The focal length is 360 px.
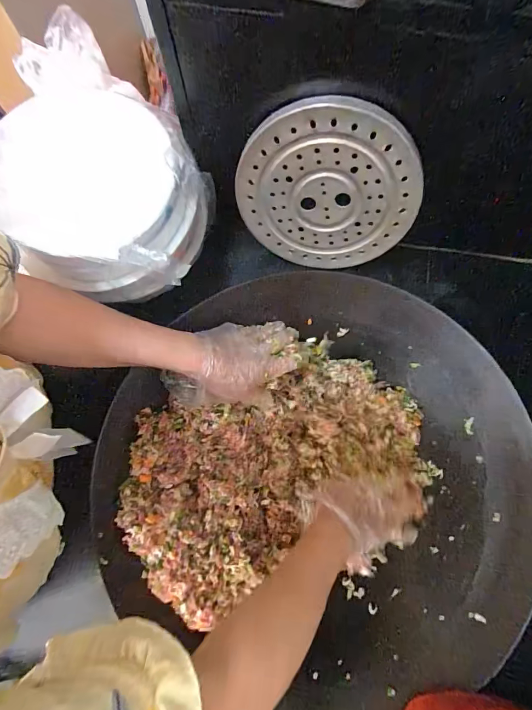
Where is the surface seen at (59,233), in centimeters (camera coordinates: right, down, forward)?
(-19.9, -11.5, 36.4)

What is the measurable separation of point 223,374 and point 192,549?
0.216 metres

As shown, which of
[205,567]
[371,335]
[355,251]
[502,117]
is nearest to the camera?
[502,117]

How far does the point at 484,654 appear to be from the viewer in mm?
388

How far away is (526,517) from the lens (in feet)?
1.452

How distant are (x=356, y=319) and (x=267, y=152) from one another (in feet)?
0.834

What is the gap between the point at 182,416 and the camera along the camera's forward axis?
0.499 m

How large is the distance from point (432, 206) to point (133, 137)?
33.7 cm

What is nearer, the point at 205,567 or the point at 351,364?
the point at 205,567

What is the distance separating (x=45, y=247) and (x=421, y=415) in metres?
0.517

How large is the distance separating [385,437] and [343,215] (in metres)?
0.296

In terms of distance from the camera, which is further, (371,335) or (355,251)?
(371,335)

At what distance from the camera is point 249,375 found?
44.3 cm

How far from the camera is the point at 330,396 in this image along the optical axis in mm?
550

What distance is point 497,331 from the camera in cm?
47.1

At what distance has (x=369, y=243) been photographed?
1.544 feet

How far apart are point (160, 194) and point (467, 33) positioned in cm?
28.8

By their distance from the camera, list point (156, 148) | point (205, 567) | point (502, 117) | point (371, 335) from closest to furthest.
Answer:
point (502, 117)
point (156, 148)
point (205, 567)
point (371, 335)

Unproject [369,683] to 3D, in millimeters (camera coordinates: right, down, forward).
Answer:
(123, 391, 406)

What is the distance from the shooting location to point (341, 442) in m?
0.522

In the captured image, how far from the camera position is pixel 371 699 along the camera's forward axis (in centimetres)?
39.7

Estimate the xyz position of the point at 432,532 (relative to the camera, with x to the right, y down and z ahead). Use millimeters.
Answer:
(235, 251, 492)

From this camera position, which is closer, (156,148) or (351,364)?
(156,148)
